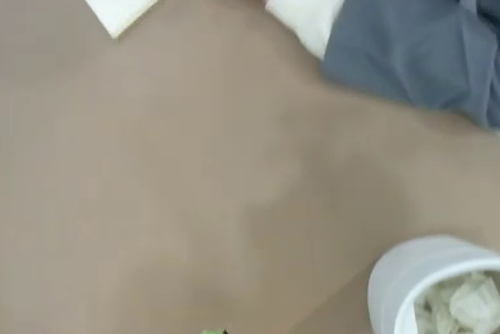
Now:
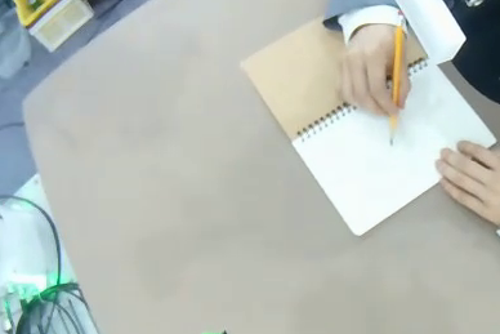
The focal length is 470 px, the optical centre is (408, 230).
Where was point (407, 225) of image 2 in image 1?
[167, 15]
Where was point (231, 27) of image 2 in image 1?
out of view
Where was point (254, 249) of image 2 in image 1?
[21, 76]
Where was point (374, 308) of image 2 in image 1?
[133, 114]
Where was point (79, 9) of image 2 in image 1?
out of view
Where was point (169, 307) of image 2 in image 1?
out of view
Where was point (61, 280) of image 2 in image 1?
out of view
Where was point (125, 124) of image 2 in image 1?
out of view
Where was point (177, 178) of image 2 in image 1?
out of view
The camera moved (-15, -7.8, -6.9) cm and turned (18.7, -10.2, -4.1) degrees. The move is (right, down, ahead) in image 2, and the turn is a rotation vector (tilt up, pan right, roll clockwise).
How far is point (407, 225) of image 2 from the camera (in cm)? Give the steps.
Match in image 1: (167, 15)
Lens distortion: too large to triangulate
Depth ≈ 54.2 cm
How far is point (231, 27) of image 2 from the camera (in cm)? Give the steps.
Match in image 1: out of view, so can't triangulate
Depth ≈ 57.7 cm
